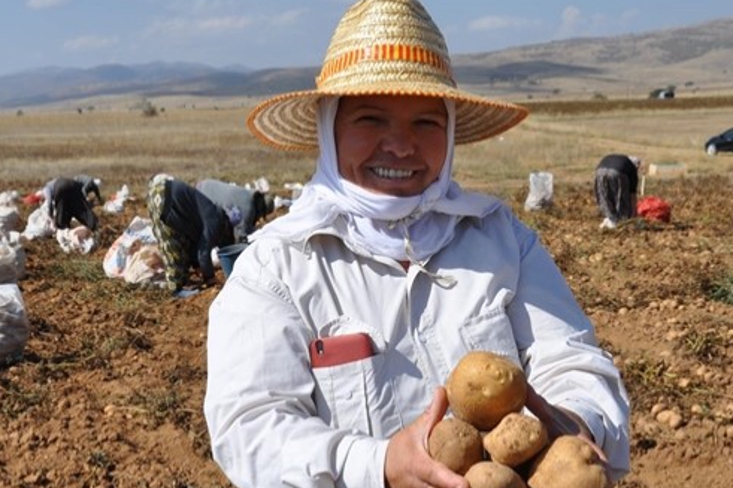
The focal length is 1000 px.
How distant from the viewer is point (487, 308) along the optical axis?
1.61 meters

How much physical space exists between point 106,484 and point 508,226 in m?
2.94

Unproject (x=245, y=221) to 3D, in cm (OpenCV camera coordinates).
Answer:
(-102, -19, 838)

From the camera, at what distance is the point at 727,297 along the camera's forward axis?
6856mm

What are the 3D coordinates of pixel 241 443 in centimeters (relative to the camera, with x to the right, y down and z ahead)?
(-18, 29, 141)

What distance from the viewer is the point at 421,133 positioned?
1.71 metres

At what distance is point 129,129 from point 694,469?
5193 cm

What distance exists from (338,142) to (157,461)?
9.91ft

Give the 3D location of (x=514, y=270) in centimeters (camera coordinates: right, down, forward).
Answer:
(24, 5, 167)

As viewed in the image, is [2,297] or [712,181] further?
[712,181]

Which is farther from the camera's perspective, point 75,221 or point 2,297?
point 75,221

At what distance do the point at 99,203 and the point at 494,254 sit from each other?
486 inches

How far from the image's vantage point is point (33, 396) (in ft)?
17.1

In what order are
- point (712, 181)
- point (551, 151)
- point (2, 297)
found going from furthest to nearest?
1. point (551, 151)
2. point (712, 181)
3. point (2, 297)

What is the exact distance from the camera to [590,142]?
30.4 metres

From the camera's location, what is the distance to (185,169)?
2387cm

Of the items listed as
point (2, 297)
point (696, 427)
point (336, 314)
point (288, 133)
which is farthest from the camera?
point (2, 297)

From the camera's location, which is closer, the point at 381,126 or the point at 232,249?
the point at 381,126

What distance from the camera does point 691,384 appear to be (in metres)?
5.18

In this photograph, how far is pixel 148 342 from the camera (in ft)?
20.8

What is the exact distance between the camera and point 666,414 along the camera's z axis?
4.77 meters

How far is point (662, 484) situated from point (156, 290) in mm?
4580

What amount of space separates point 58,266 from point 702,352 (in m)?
5.44
